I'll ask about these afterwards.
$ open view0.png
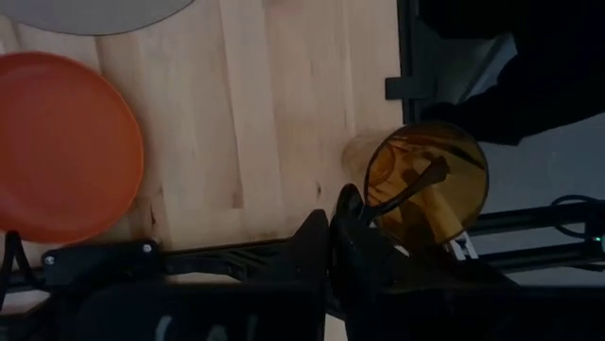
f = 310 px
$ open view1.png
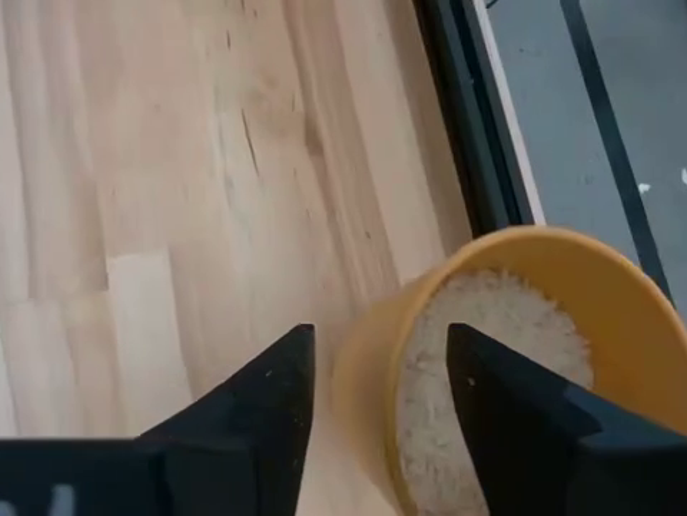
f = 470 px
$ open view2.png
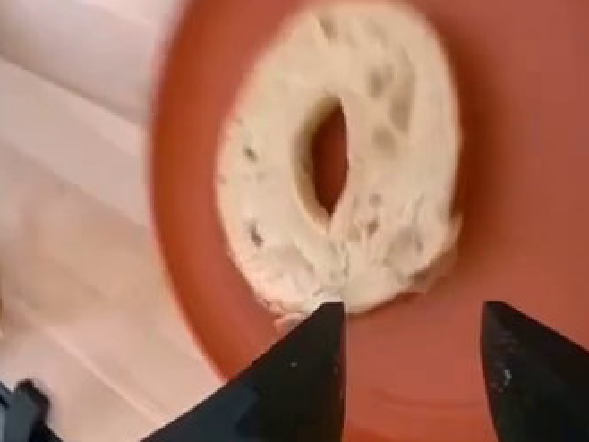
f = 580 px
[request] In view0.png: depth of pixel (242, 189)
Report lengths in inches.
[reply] approx. 14.1 in
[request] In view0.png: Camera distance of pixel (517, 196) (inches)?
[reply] approx. 16.0 in
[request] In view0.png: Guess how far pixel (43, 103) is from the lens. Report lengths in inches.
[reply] approx. 12.3 in
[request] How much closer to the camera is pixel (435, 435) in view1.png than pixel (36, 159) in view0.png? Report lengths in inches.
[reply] 7.8 in
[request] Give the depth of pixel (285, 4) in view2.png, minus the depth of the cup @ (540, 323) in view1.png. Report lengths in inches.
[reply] 2.8 in
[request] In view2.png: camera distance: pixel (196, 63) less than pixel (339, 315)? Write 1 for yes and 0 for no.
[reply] 0
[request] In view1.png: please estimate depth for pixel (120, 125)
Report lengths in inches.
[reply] approx. 7.4 in
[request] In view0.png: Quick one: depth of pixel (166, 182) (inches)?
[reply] approx. 13.7 in
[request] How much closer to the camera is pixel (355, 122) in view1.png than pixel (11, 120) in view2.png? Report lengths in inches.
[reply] 5.4 in
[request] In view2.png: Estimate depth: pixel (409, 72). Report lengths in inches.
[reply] approx. 6.5 in
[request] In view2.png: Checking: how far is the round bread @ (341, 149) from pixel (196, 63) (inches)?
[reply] approx. 2.6 in
